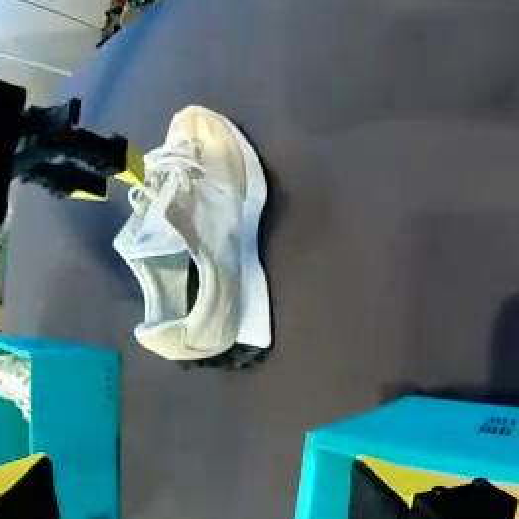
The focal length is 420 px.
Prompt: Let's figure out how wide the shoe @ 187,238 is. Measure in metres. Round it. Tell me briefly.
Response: Looks like 0.14m.

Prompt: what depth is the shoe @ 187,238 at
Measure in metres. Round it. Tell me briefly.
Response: 0.35m, roughly.

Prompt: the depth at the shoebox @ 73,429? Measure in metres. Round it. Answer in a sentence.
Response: That's 0.54m.

